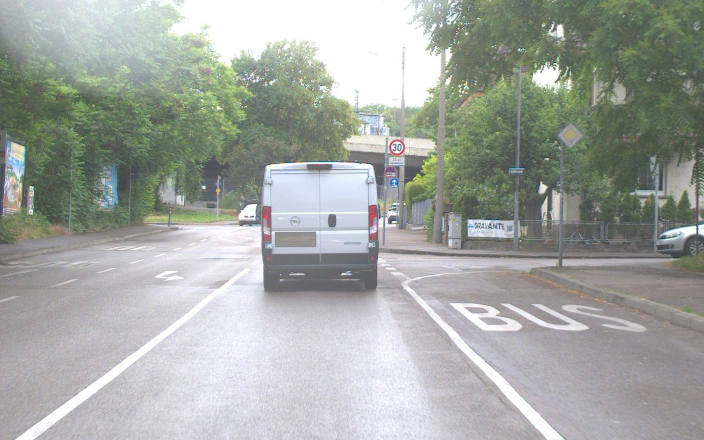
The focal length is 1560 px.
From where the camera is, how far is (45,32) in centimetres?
3412

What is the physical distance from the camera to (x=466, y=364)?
1519 cm

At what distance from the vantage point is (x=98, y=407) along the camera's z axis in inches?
462

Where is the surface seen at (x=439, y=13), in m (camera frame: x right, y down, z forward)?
(1.89, -4.43, 33.71)

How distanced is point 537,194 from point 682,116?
31.8 metres

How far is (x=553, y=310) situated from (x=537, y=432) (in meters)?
12.1

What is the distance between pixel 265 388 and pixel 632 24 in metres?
16.7

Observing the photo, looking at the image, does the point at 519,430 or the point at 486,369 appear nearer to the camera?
the point at 519,430

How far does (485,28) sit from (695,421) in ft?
74.5

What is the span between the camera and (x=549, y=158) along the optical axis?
49179 millimetres

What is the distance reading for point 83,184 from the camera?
60216mm

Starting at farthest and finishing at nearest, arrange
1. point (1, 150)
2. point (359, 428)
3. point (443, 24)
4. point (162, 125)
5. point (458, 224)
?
point (162, 125) → point (458, 224) → point (1, 150) → point (443, 24) → point (359, 428)

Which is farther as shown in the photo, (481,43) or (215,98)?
(215,98)

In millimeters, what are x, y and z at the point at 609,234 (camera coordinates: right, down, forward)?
(8605, 469, 52110)

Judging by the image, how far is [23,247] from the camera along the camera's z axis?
145 feet

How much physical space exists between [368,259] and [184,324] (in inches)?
284

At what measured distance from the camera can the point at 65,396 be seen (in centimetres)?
1229

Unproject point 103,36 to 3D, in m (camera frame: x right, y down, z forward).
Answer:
(-6.42, -4.71, 40.30)

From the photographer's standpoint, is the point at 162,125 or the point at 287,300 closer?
the point at 287,300

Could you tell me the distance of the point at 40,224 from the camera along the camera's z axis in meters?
53.6

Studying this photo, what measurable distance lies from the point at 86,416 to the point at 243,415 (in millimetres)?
1122

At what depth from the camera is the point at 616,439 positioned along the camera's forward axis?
1047 centimetres

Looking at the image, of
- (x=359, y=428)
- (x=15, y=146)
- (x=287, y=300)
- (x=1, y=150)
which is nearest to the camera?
(x=359, y=428)
